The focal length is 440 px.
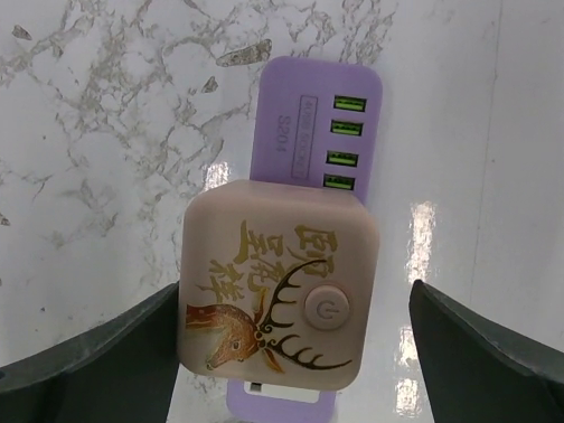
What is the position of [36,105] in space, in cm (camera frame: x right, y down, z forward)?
(-11.7, -5.0, 21.7)

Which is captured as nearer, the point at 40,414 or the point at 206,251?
the point at 40,414

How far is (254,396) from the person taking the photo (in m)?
0.19

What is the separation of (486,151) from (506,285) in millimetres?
66

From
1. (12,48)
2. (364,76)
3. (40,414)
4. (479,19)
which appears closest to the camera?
(40,414)

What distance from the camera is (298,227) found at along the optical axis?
121 millimetres

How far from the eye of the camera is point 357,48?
19.8cm

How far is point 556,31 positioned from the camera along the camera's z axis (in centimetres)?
18.9

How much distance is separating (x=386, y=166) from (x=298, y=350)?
10.9 cm

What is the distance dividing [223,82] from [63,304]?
5.52 inches

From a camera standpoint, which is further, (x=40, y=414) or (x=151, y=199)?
(x=151, y=199)

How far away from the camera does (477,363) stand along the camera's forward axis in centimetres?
9.1

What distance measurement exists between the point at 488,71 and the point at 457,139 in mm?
32

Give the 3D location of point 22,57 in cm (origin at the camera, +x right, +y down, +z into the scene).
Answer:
(-12.2, -7.2, 21.4)

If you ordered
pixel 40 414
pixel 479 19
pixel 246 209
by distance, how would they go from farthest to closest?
pixel 479 19, pixel 246 209, pixel 40 414

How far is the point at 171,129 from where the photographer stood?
0.694ft

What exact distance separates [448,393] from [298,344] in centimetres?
4.3

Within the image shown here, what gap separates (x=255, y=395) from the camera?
191 millimetres

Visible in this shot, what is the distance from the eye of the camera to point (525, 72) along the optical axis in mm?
192

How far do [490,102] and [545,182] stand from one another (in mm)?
46

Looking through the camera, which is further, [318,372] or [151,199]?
[151,199]

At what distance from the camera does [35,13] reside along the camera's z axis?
21.1 cm

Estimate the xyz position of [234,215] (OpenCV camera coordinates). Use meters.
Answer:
(-0.013, 0.001, 0.122)
